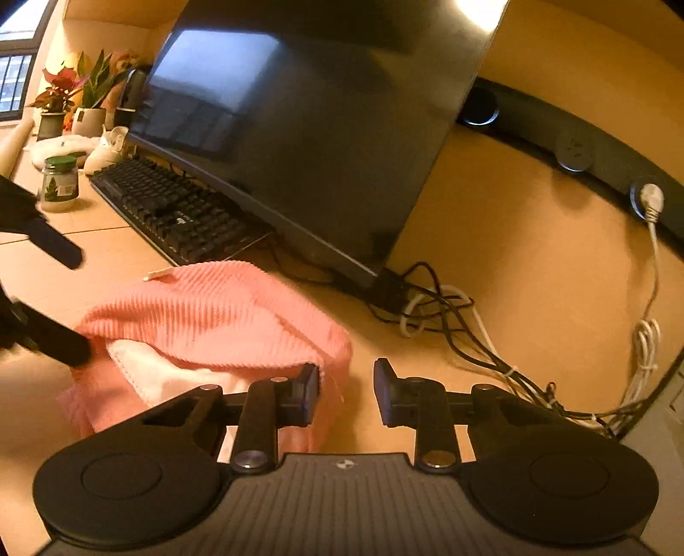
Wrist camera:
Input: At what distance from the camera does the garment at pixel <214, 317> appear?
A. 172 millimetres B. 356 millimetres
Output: A.
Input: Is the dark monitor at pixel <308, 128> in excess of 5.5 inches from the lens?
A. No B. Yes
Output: B.
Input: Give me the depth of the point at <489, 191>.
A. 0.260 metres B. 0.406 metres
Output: B.
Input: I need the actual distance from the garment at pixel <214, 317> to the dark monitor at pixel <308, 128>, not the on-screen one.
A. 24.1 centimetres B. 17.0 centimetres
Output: A.
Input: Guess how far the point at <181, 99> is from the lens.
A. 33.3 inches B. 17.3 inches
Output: B.
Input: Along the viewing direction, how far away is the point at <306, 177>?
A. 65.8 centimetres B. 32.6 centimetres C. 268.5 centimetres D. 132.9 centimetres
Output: B.
